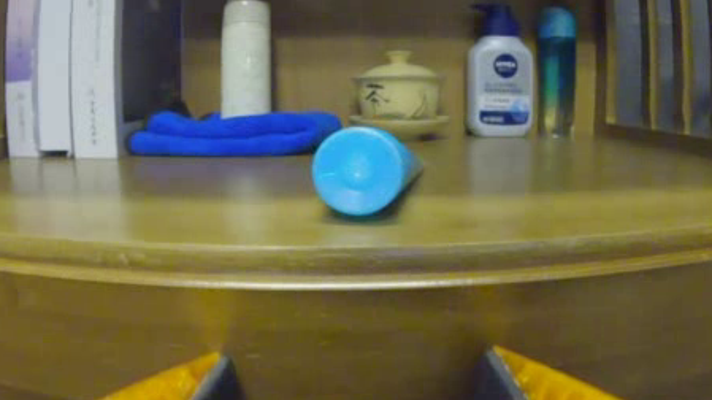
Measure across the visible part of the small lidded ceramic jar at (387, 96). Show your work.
Actual size ≈ 7.1 cm
Edges: (356, 96), (441, 96)
Apparent size = 441 − 356 = 85 px
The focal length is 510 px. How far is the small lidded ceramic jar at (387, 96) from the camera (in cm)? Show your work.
Distance = focal length × actual size ÷ apparent size = 510 × 7.1 ÷ 85 = 42.6 cm
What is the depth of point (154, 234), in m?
0.151
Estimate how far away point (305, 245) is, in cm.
14.4
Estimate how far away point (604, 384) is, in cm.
14.3
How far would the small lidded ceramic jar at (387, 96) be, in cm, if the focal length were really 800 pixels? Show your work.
Distance = focal length × actual size ÷ apparent size = 800 × 7.1 ÷ 85 = 66.8 cm
